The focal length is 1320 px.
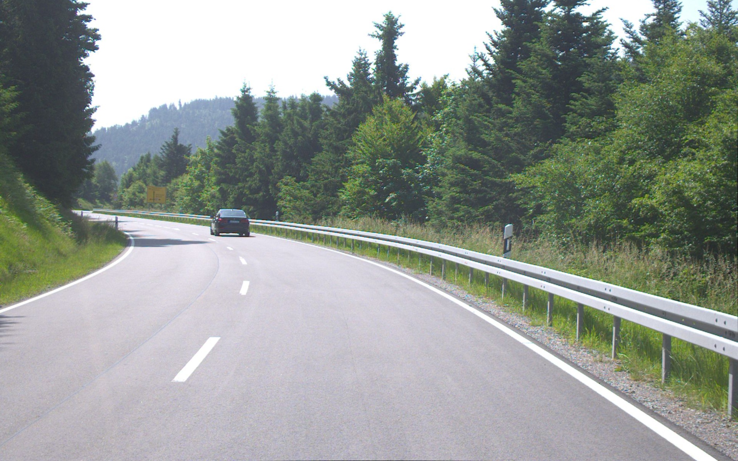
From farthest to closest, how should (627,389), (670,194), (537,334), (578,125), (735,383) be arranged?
1. (578,125)
2. (670,194)
3. (537,334)
4. (627,389)
5. (735,383)

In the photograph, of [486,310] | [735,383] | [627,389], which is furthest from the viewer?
[486,310]

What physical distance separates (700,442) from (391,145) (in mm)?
62824

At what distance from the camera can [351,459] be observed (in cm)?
801

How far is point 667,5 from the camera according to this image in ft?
166

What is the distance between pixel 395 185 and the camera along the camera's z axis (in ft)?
257

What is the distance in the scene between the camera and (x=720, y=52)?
132 feet

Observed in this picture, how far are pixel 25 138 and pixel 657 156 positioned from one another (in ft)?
102

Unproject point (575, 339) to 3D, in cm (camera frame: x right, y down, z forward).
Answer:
(254, 137, 1602)

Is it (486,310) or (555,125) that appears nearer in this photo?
(486,310)

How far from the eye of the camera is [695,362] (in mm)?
11959

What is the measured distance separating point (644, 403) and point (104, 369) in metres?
5.09

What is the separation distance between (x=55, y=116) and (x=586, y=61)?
25.4 meters

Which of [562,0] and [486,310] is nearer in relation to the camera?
[486,310]

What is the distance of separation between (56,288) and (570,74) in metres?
29.0

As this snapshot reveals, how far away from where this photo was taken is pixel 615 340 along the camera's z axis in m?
15.0

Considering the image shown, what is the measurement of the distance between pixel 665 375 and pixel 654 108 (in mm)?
24354

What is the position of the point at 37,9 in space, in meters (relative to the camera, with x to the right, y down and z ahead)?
(-15.09, -9.89, 60.47)

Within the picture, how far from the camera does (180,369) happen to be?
12.5 metres

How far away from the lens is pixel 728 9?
43.5 m

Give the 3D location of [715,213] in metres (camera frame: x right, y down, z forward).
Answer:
(8.05, -0.30, 30.39)

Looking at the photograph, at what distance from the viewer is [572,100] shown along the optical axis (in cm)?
5090
